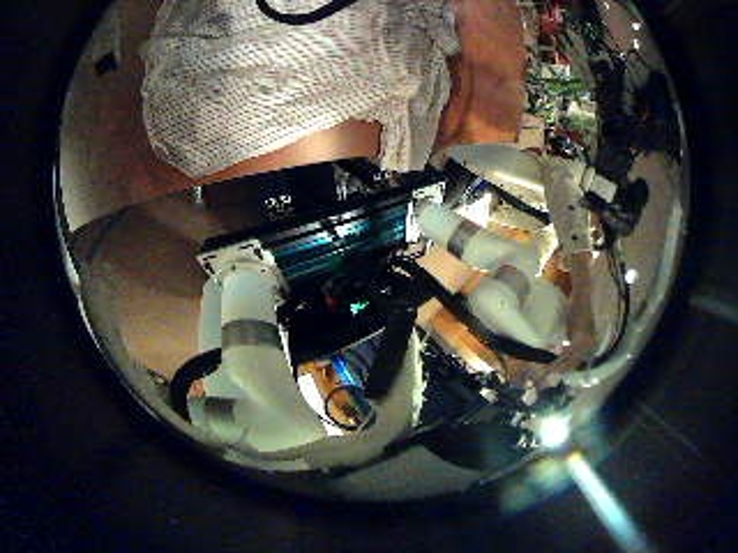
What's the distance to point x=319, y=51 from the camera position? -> about 165 millimeters
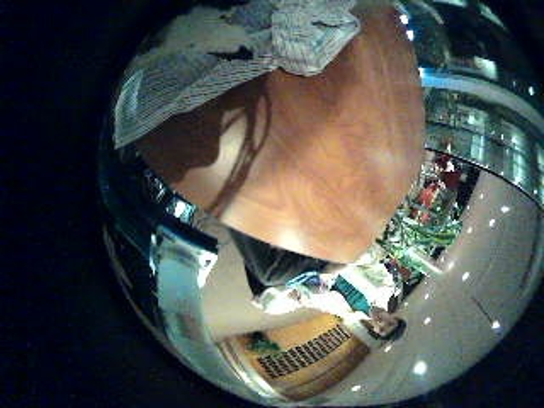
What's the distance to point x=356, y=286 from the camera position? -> about 630 millimeters
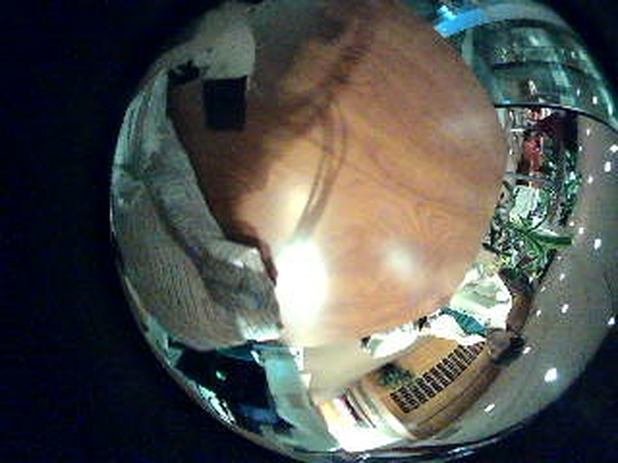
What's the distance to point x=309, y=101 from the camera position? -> about 106 millimeters
